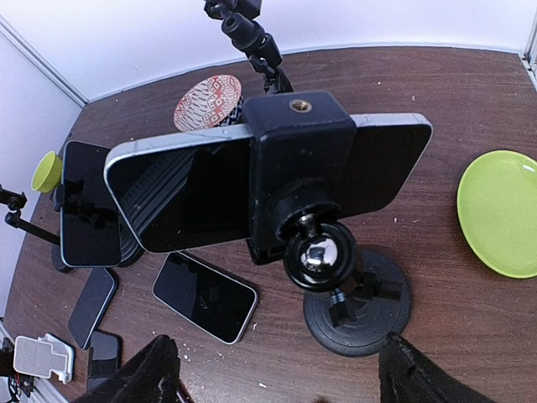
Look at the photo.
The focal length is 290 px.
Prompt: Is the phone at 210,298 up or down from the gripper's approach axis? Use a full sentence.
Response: To aim directly at the phone at 210,298, the end effector must shift, in its own frame, down.

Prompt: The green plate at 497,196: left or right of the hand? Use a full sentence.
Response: To grasp the green plate, the jaws have to slide right.

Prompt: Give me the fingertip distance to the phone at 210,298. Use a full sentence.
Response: Measured from the fingertips, the phone at 210,298 is 0.248 m away.

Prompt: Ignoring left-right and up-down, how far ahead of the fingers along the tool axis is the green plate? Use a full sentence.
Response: The approach depth from the fingertips to the green plate is about 0.173 m.

